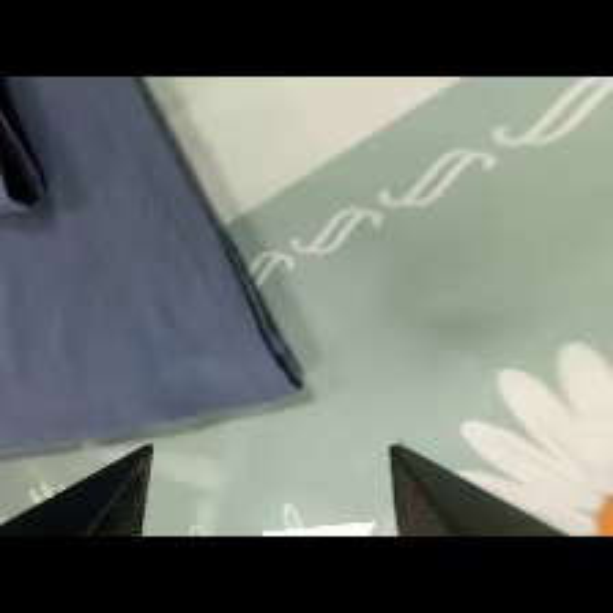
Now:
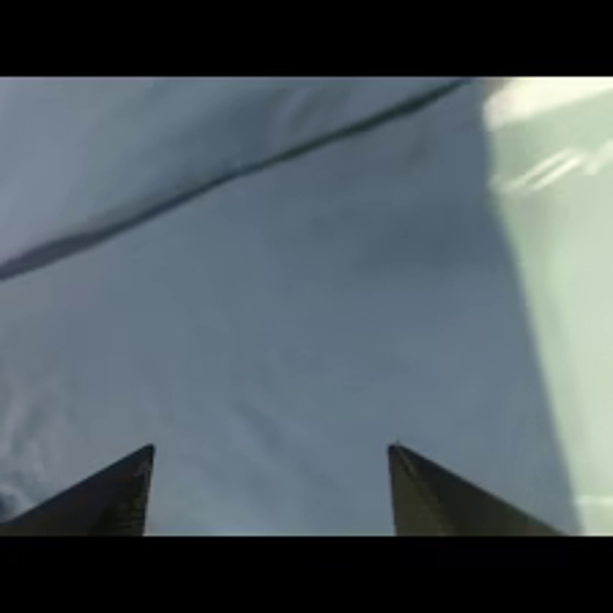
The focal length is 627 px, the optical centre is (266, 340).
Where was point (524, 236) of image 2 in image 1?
[288, 323]
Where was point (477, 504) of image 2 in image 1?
on the gripper
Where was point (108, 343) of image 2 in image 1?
[25, 448]
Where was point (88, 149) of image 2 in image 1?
out of view
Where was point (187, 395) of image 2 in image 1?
hidden
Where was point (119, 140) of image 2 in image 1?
out of view
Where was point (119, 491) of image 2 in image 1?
on the gripper
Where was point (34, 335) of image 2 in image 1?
out of view
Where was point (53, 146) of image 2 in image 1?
out of view
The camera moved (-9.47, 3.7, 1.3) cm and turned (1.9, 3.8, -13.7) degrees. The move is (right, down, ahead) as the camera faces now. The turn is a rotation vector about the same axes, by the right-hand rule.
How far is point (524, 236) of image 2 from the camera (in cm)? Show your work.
Same point in image 1: (288, 323)
Lens distortion: small
With the camera's turn undone = (288, 323) rotated by (-1.9, -3.8, 13.7) degrees = (248, 344)
Shift in x = 248 - 524 = -276 px
Pixels from centre = 248 - 266 = -18 px
Depth = (focal length * move right - pixels from centre * move ahead) / shift = (627 * (-9.47) - (-18) * 1.3) / (-276) = (-5937.69 - (-23.4)) / (-276) = -5914.29 / (-276) = 21.4 cm
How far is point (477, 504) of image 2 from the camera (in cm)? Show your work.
Same point in image 1: it moves with the camera, so can't triangulate
Estimated depth ~ 14.8 cm
